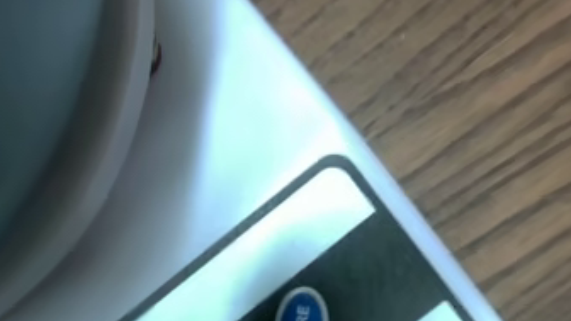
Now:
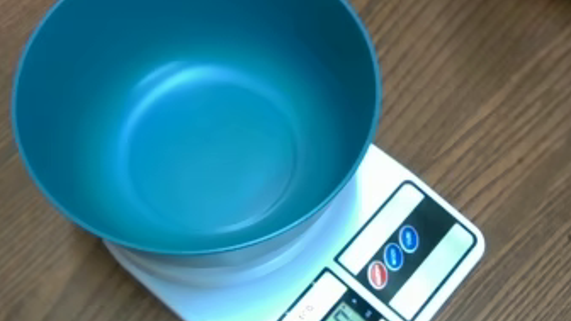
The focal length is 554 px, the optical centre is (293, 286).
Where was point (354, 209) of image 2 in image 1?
[174, 218]
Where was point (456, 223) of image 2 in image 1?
[444, 300]
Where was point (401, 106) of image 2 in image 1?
out of view
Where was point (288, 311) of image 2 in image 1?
out of view
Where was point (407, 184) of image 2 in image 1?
[333, 168]
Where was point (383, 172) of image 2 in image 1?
[277, 118]
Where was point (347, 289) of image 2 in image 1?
out of view
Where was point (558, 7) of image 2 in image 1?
out of view
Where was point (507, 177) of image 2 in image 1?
out of view
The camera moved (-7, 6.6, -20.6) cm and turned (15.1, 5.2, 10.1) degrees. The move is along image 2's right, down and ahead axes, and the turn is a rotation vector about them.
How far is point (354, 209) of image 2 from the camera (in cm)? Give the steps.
Same point in image 1: (174, 218)
Lens distortion: small
Without the rotation = (174, 218) rotated by (-15.1, -5.2, -10.1) degrees = (122, 392)
Shift in x = 122 - 354 = -232 px
Pixels from centre = 122 - 293 = -171 px
Depth = (focal length × move right - pixels from centre × move ahead) / shift = (554 × (-7) - (-171) × (-20.6)) / (-232) = (-3878 - 3522.6) / (-232) = -7400.6 / (-232) = 31.9 cm
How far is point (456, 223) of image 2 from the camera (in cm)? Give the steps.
Same point in image 1: (444, 300)
Lens distortion: small
Without the rotation = (444, 300) rotated by (-15.1, -5.2, -10.1) degrees = (409, 425)
Shift in y = 425 - 223 = 202 px
Pixels from centre = 425 - 286 = 139 px
Depth = (focal length × move down - pixels from centre × move ahead) / shift = (554 × 6.6 - 139 × (-20.6)) / 202 = (3656.4 - (-2863.4)) / 202 = 6519.8 / 202 = 32.3 cm
